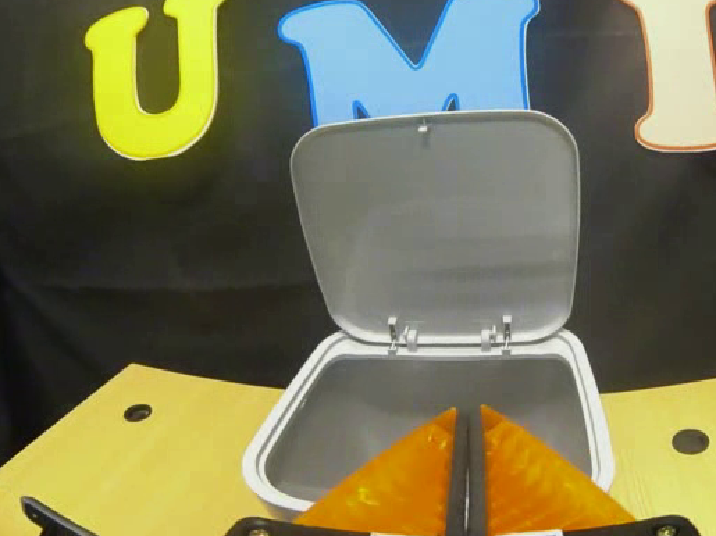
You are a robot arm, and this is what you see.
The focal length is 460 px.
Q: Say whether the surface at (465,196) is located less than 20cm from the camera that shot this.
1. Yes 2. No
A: 2
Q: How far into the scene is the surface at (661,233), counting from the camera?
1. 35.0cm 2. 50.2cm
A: 2
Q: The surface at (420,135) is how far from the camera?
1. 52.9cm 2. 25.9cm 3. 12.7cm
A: 2
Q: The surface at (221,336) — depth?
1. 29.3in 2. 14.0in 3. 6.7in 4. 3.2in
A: 1
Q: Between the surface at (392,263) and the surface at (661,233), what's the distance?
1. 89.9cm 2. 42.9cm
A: 2
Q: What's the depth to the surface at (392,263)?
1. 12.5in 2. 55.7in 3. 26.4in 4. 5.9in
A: 1
